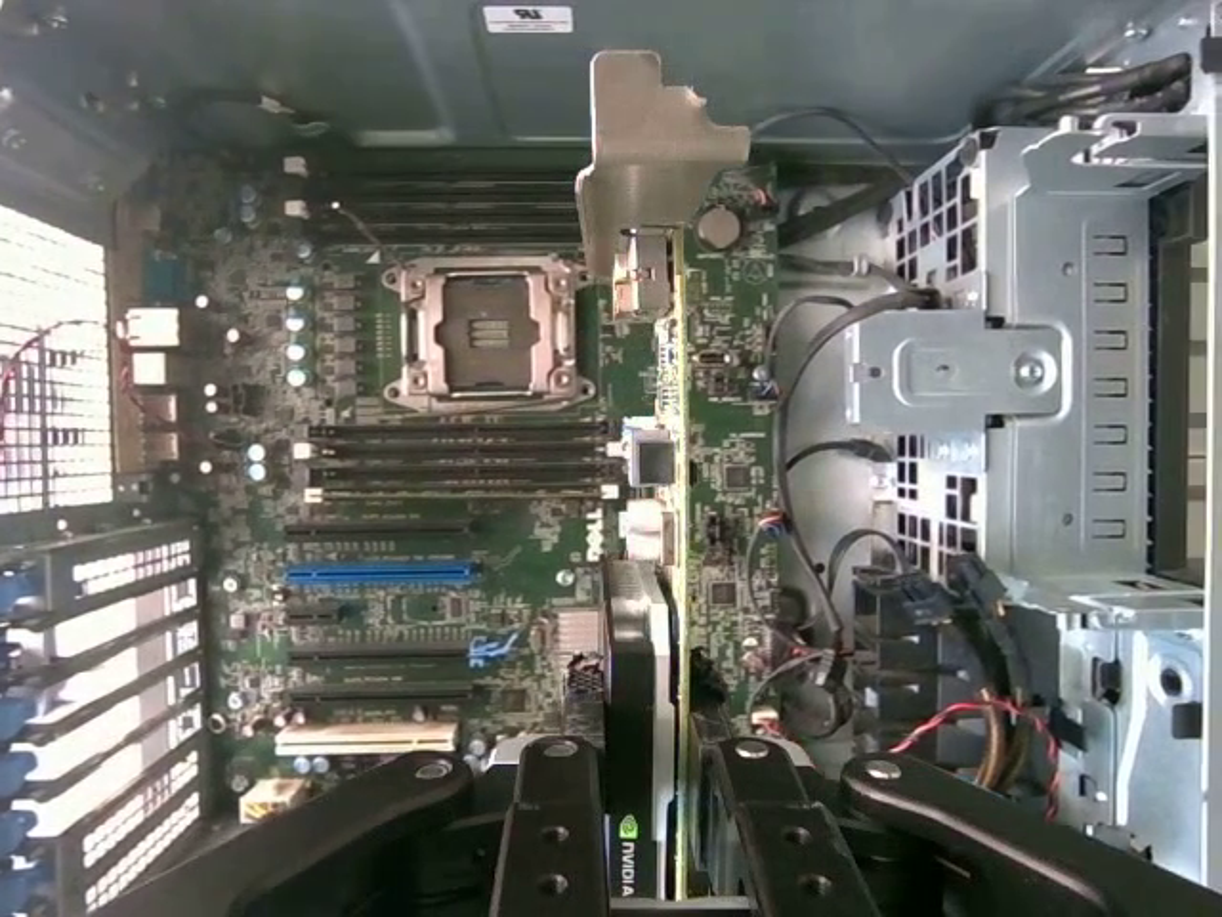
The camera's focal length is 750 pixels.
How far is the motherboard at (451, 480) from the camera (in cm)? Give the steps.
Real size ≈ 29.3 cm
Endpoints: (173, 476), (773, 486)
Size in the image = √((773 - 173)² + (486 - 476)²) = 600 px
Depth = focal length · real size / size in the image = 750 · 29.3 / 600 = 36.6 cm
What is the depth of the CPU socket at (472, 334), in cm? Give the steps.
Real size ≈ 8.3 cm
Endpoints: (401, 334), (573, 334)
Size in the image = 573 - 401 = 172 px
Depth = focal length · real size / size in the image = 750 · 8.3 / 172 = 36.2 cm
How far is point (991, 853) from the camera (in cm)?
8.4
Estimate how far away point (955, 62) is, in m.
0.294
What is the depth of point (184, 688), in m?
0.350
